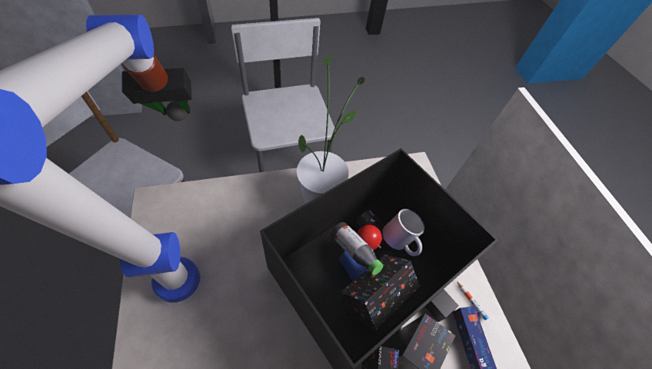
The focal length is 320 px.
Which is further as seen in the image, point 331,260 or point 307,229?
point 331,260

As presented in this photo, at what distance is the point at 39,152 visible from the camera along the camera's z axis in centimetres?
29.6

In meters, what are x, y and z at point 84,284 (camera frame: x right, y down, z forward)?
(-1.199, 0.495, 1.595)

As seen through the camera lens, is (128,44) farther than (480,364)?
No

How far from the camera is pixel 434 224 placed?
32.49 inches

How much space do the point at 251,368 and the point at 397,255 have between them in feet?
1.468

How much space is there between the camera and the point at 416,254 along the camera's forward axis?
777mm

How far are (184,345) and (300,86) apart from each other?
147.7 cm

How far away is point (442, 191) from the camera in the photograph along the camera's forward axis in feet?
2.433

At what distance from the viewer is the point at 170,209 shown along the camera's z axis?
0.895 metres

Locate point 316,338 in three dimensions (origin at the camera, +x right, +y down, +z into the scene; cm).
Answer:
(-2.1, 33.9, 70.6)

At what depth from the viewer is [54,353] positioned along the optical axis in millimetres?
1425

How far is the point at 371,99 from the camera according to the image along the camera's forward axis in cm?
252.7

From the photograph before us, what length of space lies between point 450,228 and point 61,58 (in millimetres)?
780

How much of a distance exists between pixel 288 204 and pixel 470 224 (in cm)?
48.4

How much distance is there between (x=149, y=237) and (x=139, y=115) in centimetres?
202.7

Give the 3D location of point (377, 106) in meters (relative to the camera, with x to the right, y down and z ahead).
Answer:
(0.403, -0.606, 2.489)

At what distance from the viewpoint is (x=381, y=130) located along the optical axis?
2350 millimetres

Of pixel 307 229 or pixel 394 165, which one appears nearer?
pixel 307 229

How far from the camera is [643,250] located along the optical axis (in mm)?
677

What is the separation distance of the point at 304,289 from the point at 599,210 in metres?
0.727
